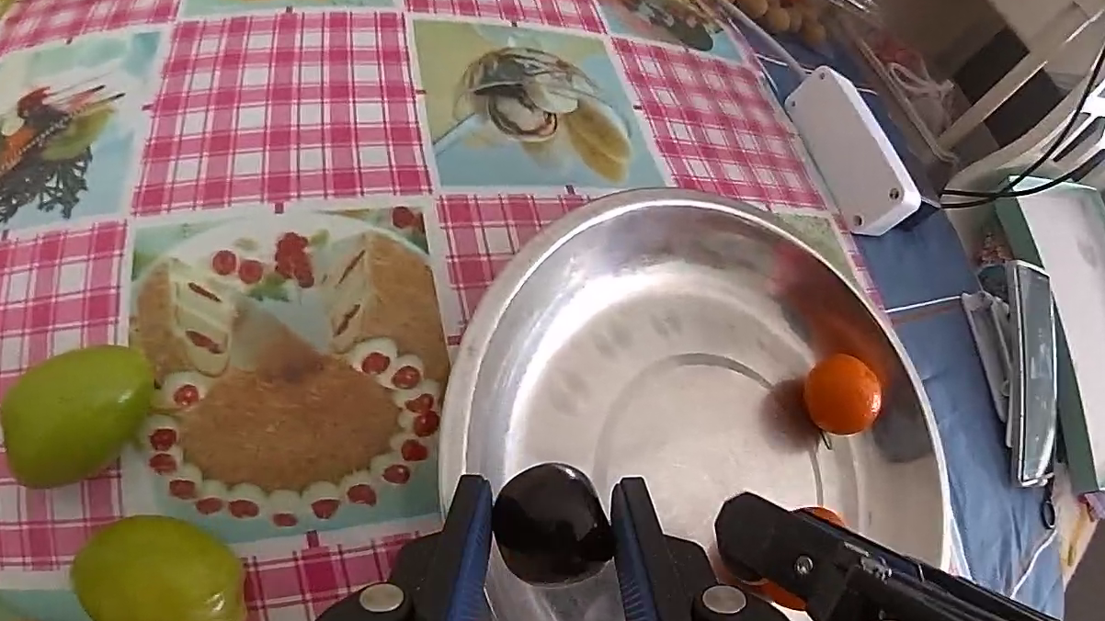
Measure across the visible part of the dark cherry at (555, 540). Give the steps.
Real size: about 2.7 cm
Opposite edges: (529, 469), (571, 582)
Apparent size = sqrt((571 - 529)^2 + (582 - 469)^2) = 121 px
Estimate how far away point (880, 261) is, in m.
0.321
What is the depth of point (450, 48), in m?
0.256
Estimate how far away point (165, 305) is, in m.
0.162
